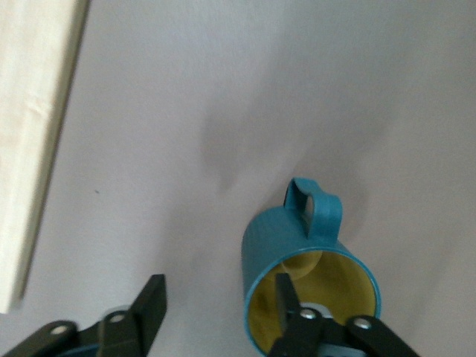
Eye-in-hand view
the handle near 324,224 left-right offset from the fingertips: 5.8 cm right
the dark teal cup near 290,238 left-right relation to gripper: right
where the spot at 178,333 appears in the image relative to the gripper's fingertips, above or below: below
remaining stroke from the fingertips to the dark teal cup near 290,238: 1.1 cm
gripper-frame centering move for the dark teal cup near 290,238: 4.1 cm right, then 2.3 cm up
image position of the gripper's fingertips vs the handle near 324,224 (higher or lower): lower
